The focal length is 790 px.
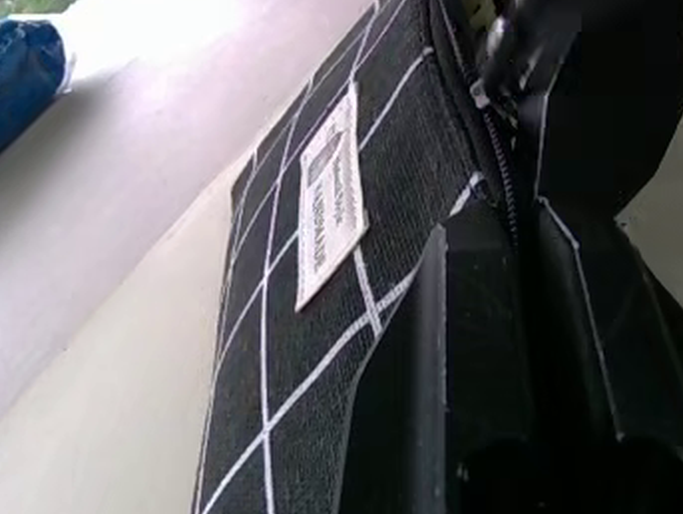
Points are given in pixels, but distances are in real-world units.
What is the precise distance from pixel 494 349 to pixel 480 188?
0.163 feet

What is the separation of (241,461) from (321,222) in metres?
0.049

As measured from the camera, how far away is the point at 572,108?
0.371 feet

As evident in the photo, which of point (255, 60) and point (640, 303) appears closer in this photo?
point (640, 303)

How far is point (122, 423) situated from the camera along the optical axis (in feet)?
0.792

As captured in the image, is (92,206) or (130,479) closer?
(130,479)

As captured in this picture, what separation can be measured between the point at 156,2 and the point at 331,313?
446 mm

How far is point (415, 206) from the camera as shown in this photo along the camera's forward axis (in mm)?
130

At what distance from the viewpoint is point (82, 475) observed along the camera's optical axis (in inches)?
9.28

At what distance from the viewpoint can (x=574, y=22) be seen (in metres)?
0.112

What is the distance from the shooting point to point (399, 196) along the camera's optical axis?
0.450 feet

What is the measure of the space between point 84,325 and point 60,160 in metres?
0.154

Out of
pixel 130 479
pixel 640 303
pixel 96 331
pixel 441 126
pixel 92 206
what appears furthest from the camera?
pixel 92 206

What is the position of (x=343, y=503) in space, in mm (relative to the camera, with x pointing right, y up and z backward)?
(0, -19, -63)

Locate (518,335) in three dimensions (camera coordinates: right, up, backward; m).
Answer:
(0.015, -0.007, -0.067)

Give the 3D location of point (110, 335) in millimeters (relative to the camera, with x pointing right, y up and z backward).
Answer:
(-75, -25, -277)

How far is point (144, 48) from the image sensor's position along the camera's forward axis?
0.475m

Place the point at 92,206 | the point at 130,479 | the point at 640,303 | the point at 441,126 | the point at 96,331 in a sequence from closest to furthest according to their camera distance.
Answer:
1. the point at 640,303
2. the point at 441,126
3. the point at 130,479
4. the point at 96,331
5. the point at 92,206

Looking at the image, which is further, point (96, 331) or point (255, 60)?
point (255, 60)

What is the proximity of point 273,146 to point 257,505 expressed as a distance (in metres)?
0.122

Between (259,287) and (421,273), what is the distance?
102 mm

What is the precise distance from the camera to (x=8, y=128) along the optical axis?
1.507ft

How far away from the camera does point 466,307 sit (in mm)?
69
